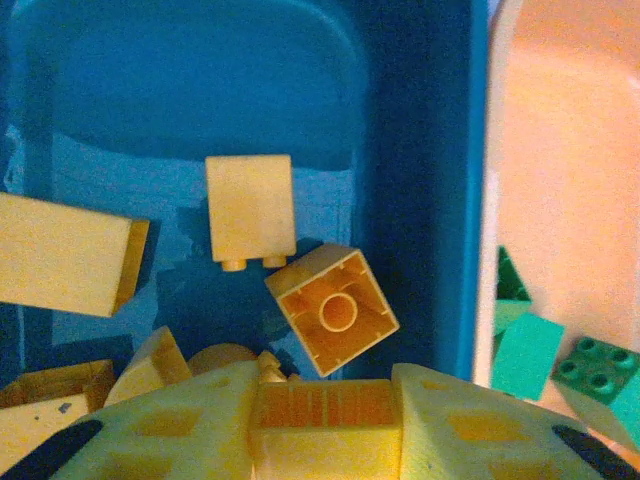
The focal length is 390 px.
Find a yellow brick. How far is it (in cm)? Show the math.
Position in the image: (250, 187)
Edges: (247, 156), (254, 258)
Size in pixels = sqrt((254 - 247)^2 + (258 - 156)^2) = 102 px
Actual size ≈ 3.8 cm
Distance = focal length * actual size / size in pixels = 390 * 3.8 / 102 = 14.5 cm
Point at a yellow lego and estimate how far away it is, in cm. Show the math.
Position in the image: (70, 259)
Edges: (55, 309), (74, 208)
Size in pixels = sqrt((74 - 55)^2 + (309 - 208)^2) = 103 px
Actual size ≈ 3.1 cm
Distance = focal length * actual size / size in pixels = 390 * 3.1 / 103 = 11.7 cm
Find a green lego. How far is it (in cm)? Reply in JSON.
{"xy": [530, 344], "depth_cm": 17.9}
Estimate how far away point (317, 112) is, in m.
0.163
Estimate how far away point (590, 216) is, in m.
0.201
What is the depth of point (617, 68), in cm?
18.8
